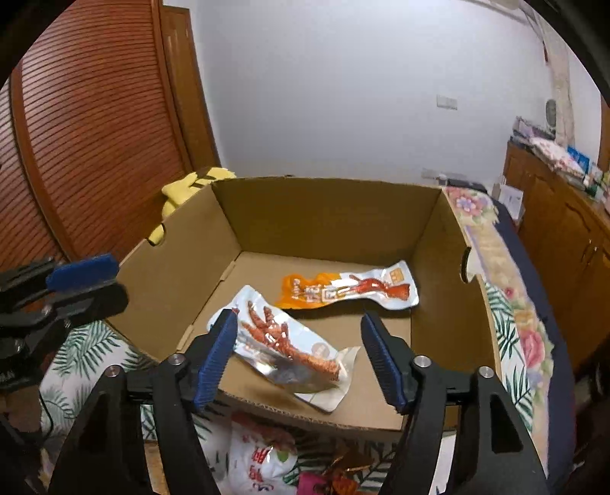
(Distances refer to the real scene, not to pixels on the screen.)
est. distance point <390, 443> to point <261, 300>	21 cm.
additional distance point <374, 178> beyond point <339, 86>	42 cm.
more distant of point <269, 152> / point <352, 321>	Point <269, 152>.
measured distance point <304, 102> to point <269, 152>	54 cm.
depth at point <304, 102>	154 cm.
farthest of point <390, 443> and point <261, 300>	Point <261, 300>.
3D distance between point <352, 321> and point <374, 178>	178 cm.
